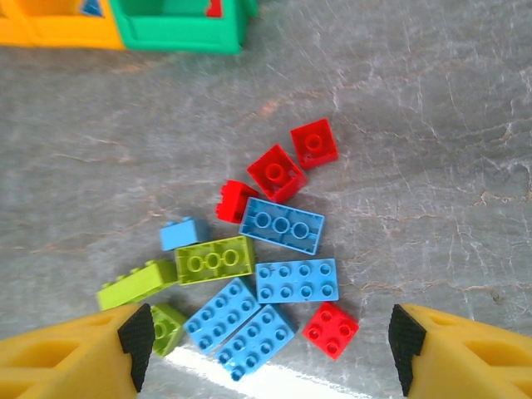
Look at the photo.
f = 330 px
### Between the red lego at (331, 328) and the green container at (160, 25), which sits closer to the robot's fingertips?
the red lego

### The blue lego at (285, 226) is the target. Which way does the green container at (160, 25) have to move in the image to reach it, right or left?
right

### To land on the red lego at (331, 328), should the blue lego at (285, 226) move up or down on screen?
down

### Moving the gripper 200 mm ahead, are its fingertips left short of the blue lego at (285, 226)?
no

